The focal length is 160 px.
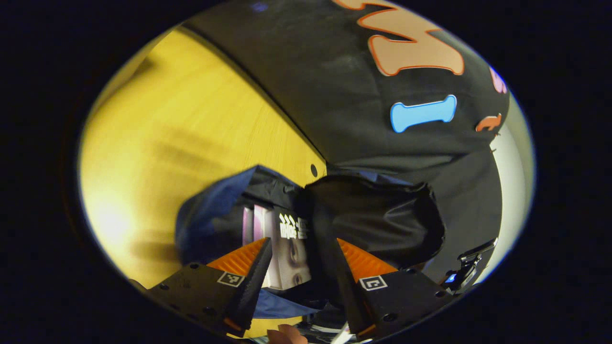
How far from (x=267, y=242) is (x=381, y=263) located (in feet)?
0.345

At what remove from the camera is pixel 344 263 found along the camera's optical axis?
0.095m

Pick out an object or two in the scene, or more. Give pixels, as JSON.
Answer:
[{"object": "bench", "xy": [191, 129]}]

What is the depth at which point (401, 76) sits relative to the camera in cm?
28.1

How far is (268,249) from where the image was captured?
4.99 inches

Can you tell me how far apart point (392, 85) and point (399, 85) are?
0.023 meters

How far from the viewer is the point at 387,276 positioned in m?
0.062

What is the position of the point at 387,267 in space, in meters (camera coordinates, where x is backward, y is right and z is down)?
(-0.080, 0.060, 0.078)

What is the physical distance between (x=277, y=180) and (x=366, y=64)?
395mm

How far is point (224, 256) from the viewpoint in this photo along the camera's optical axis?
0.303 feet

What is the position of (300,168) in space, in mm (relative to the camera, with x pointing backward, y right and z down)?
(-544, -21, -21)

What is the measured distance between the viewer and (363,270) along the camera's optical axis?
0.082m

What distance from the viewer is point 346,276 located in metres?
0.078

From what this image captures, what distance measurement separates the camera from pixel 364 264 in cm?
9.1
